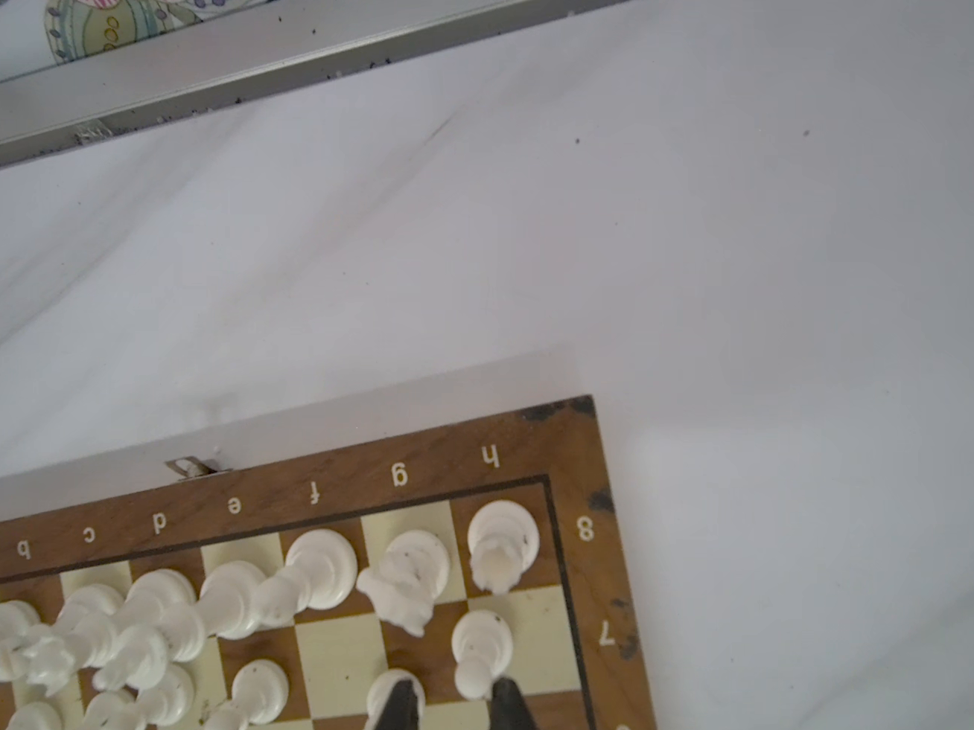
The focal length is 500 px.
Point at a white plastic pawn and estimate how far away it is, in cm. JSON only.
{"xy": [482, 650], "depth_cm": 12.7}
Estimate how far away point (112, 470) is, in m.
0.170
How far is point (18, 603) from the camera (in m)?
0.157
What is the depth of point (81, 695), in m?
0.157
